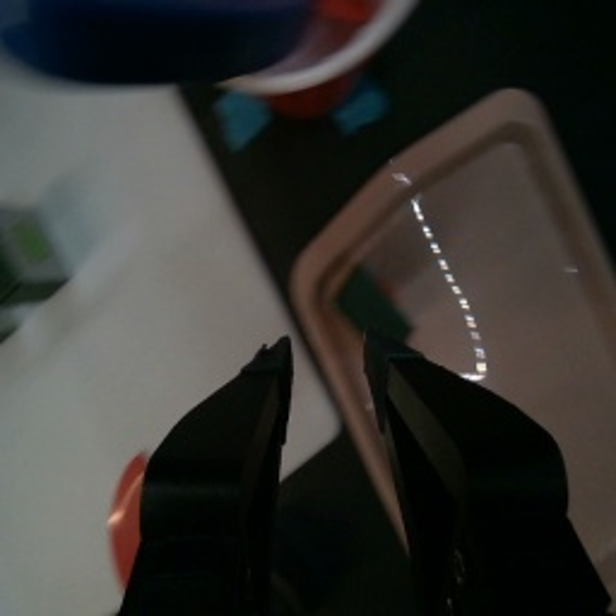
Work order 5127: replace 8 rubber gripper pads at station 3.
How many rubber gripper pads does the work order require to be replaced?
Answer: The work order requires 8 rubber gripper pads to be replaced.
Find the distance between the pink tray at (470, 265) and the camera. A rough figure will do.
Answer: Roughly 22 cm.
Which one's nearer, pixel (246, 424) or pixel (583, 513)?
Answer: Pixel (246, 424) is in front.
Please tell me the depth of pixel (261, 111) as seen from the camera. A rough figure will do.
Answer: It's 23 cm away.
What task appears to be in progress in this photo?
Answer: A gripper appears to be positioned to handle objects in or around a tray.
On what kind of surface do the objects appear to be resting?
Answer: The objects appear to be resting on a dark surface, part of which is covered by a large white panel or sheet.
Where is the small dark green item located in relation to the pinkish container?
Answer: Inside the container, near its edge.
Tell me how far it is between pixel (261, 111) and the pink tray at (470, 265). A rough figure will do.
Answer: About 14 cm.
